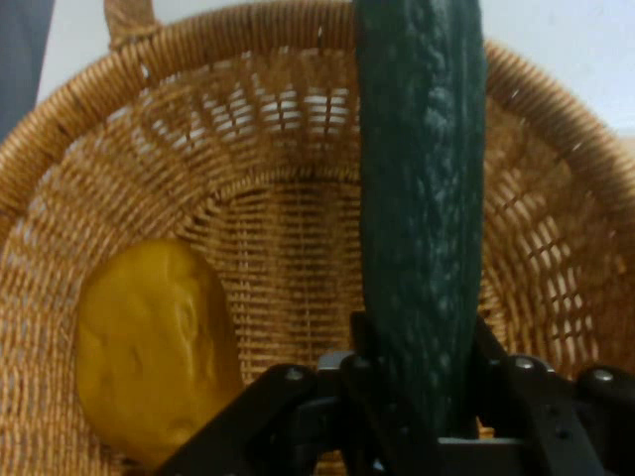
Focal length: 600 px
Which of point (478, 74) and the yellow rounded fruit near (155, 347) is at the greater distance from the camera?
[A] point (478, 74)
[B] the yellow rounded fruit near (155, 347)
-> B
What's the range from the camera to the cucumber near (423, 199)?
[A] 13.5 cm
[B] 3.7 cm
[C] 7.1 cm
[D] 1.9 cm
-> A
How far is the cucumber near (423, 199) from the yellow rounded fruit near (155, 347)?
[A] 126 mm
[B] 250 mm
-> A
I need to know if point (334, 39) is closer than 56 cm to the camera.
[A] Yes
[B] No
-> A
